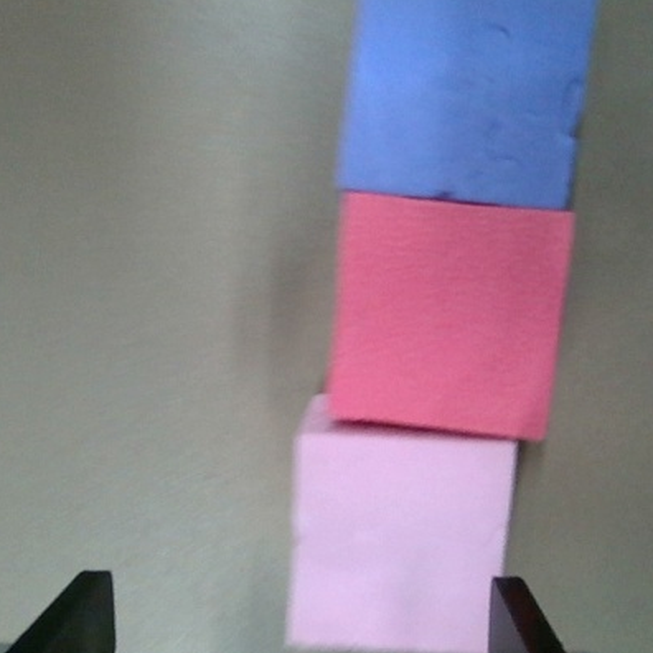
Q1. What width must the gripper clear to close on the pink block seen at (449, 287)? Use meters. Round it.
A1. about 0.06 meters

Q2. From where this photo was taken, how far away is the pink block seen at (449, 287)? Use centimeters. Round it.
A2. about 17 centimeters

